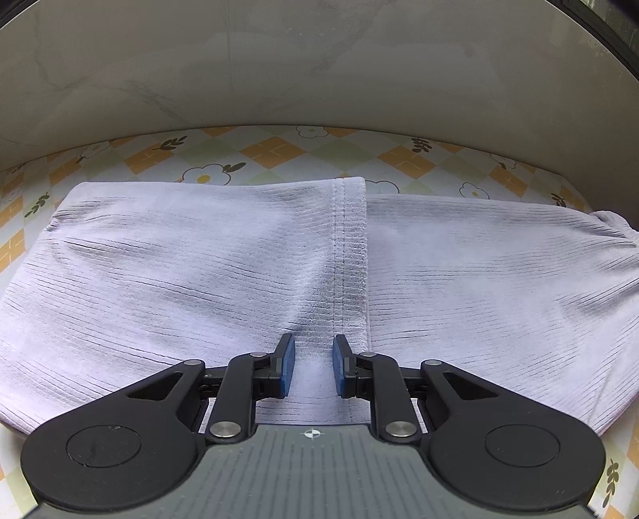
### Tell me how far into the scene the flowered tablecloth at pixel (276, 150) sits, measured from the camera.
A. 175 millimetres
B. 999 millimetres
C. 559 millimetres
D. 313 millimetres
D. 313 millimetres

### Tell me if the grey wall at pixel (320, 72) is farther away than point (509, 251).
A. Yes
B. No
A. Yes

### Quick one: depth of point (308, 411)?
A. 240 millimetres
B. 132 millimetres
B. 132 millimetres

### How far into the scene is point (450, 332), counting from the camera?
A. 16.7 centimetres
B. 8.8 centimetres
A. 16.7 centimetres

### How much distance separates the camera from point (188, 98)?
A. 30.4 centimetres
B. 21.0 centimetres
A. 30.4 centimetres

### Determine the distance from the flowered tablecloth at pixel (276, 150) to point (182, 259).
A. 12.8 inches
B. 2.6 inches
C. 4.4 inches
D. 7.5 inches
D. 7.5 inches

